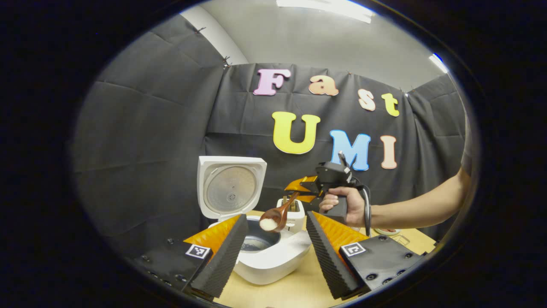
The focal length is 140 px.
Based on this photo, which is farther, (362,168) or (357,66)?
(357,66)

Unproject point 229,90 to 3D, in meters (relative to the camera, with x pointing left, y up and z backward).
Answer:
(0.407, 0.687, -1.069)

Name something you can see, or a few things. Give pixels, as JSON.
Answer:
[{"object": "small plate", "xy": [386, 232]}, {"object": "white rice cooker", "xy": [273, 261]}, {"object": "wooden spoon", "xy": [277, 217]}]

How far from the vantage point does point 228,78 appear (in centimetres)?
108.2

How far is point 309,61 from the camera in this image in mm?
2046

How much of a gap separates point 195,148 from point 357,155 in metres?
1.276

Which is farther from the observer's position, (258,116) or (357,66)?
(357,66)

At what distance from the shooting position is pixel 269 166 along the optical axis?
1.027 meters

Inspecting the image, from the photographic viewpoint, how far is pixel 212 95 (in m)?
1.014

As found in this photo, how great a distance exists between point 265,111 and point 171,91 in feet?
2.449

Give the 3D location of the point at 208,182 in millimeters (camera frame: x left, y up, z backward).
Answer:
(204, -94, -388)

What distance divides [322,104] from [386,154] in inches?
30.42

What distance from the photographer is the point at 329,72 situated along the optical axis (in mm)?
1019

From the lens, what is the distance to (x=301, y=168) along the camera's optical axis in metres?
1.015

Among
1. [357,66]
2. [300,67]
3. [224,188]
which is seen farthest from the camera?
[357,66]

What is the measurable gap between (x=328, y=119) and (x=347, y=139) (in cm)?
23.5

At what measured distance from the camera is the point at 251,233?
533 mm

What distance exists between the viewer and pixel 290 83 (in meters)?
1.053
